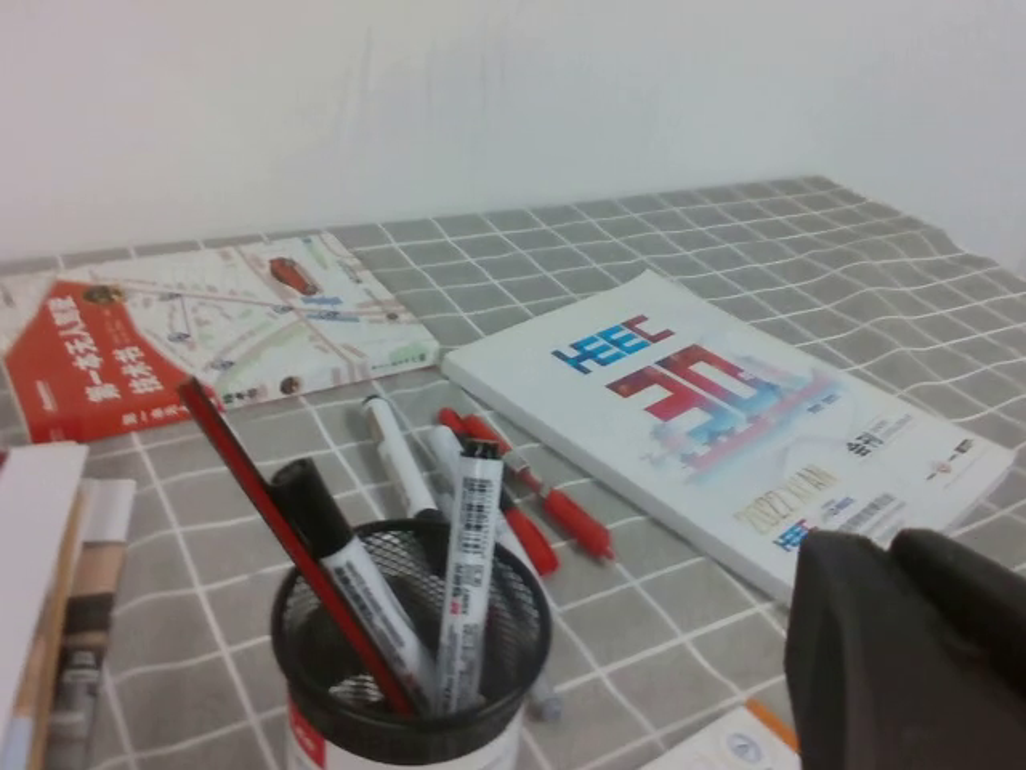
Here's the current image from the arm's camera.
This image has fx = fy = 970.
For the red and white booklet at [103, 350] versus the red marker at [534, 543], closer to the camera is the red marker.
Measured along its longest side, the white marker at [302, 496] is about 4 in.
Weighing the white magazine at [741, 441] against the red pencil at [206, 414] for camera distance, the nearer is the red pencil.
